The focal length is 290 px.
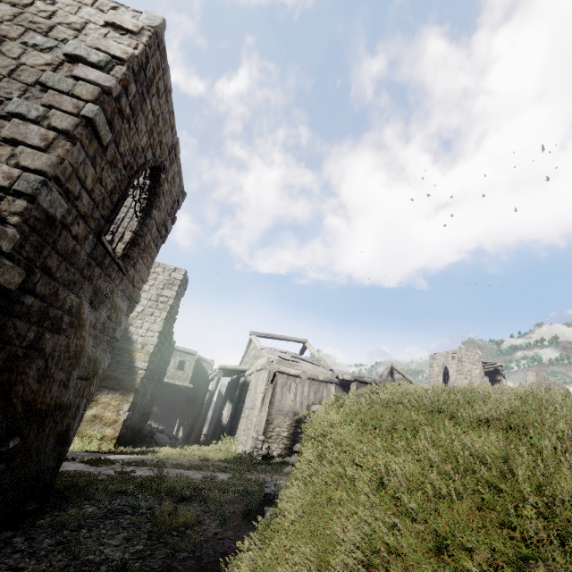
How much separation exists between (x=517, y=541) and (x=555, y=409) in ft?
5.89

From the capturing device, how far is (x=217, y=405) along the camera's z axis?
36.3 meters

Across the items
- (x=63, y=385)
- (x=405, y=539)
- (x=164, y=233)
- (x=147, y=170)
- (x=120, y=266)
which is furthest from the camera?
(x=164, y=233)

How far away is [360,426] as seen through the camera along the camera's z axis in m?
3.97

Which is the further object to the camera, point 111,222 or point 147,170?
point 147,170

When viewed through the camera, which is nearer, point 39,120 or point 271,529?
point 271,529

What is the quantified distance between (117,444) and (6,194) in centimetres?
1430

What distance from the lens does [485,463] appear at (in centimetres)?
215

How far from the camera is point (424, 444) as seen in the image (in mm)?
2658

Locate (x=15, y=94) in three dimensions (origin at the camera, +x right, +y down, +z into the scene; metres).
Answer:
(-4.51, -3.19, 4.77)

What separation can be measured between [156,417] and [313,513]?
27379 mm

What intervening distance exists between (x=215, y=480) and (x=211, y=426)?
27.9m

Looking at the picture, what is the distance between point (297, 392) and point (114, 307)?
522 inches

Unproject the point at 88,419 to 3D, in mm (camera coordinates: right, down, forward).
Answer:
(-9696, 6544, 14008)

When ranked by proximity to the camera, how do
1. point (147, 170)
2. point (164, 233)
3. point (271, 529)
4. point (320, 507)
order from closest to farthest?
point (320, 507), point (271, 529), point (147, 170), point (164, 233)

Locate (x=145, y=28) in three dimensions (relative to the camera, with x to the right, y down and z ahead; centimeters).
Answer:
(-296, -542, 601)

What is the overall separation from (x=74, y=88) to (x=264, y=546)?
779cm

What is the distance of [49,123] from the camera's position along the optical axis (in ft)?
15.3

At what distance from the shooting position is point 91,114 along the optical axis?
4.90 m

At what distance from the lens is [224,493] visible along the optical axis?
939 cm

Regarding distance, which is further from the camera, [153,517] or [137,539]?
[153,517]

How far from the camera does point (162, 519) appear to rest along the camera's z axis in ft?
22.0

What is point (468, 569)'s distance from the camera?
1.64 metres
